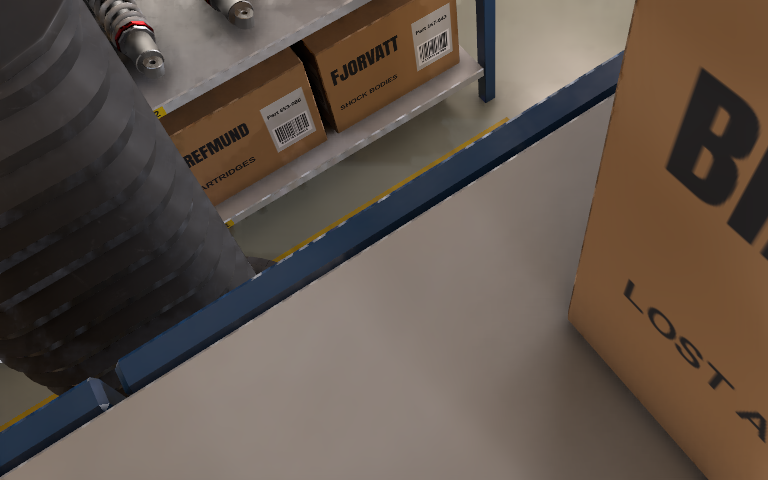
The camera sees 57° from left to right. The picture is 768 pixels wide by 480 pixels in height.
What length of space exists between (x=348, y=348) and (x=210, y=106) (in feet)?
4.46

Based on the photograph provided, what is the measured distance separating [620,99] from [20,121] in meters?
0.56

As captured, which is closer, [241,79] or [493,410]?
[493,410]

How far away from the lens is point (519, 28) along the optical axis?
2100 millimetres

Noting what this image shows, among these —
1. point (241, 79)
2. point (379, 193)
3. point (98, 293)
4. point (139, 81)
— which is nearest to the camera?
point (98, 293)

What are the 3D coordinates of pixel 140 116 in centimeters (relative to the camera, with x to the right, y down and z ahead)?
(-24.6, -12.5, 72.0)

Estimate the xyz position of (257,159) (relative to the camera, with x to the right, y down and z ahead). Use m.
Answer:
(-0.304, -0.193, 1.713)

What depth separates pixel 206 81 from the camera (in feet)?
4.55

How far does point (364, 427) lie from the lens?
0.26 metres

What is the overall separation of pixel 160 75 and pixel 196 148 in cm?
24.2

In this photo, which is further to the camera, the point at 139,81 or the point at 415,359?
the point at 139,81

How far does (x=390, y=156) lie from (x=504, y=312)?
1.68 metres

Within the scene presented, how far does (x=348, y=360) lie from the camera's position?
0.27m

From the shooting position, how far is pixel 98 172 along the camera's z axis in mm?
680

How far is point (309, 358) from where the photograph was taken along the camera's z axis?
27.1cm

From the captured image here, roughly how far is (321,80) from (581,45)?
83.0 centimetres

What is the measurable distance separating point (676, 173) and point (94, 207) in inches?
25.27

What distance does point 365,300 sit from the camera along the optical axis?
28.0 cm

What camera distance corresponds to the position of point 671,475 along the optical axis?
233 mm

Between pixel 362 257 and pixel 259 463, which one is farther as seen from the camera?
pixel 362 257

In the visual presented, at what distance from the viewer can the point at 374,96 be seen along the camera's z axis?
5.853ft

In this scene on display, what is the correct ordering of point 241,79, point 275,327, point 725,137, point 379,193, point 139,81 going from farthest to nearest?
point 379,193 → point 241,79 → point 139,81 → point 275,327 → point 725,137

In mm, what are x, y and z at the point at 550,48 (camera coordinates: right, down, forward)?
(478, -550, 2046)
